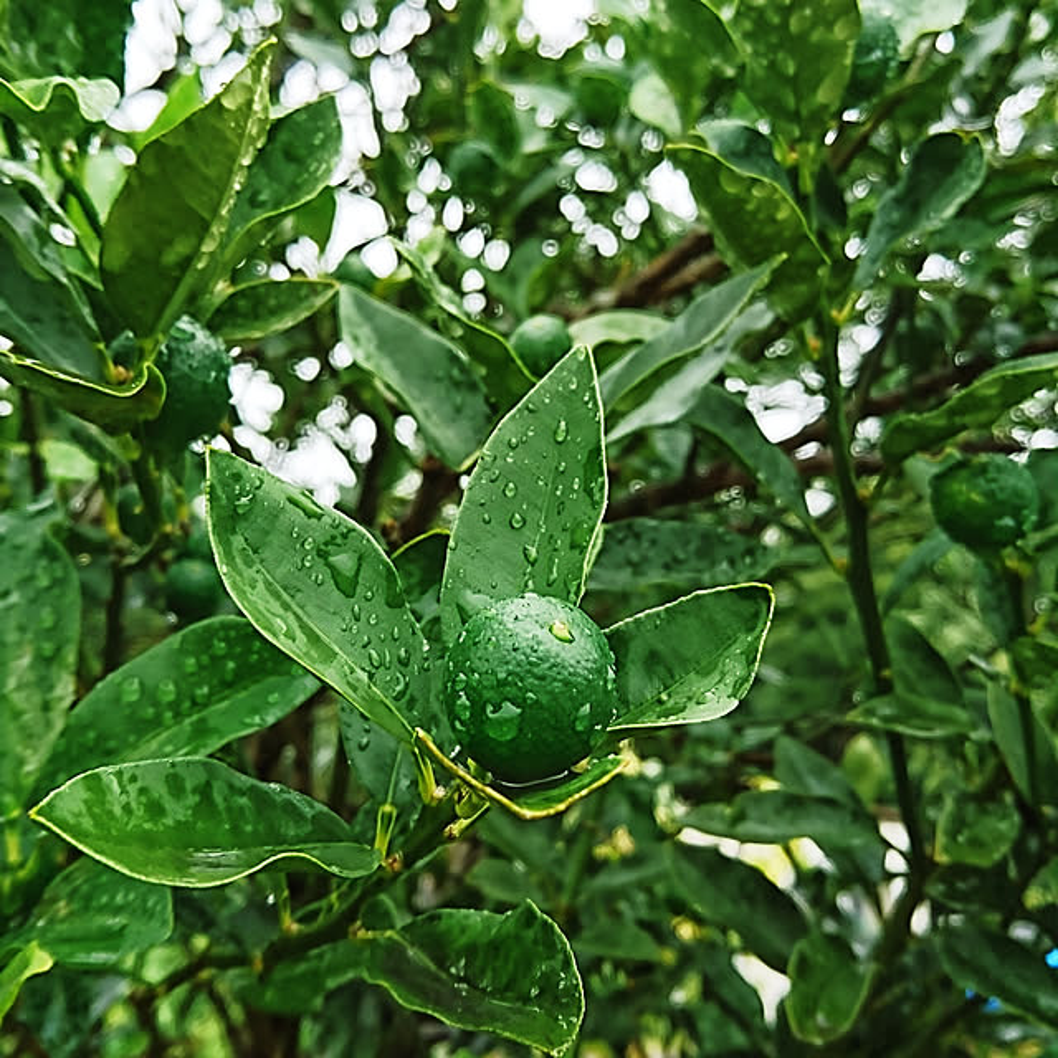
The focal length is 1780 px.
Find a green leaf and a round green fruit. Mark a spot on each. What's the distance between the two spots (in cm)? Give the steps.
Green leaf: at (199, 824), depth ≈ 32.6 cm
Round green fruit: at (529, 688), depth ≈ 30.5 cm
Offset across the image ≈ 6.6 cm
Depth offset = 32.6 − 30.5 = 2.1 cm
Distance = √(offset across the image² + depth offset²) = √(6.6² + 2.1²) = 6.9 cm
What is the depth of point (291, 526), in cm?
32.5
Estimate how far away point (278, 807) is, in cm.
34.3
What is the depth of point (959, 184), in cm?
45.4
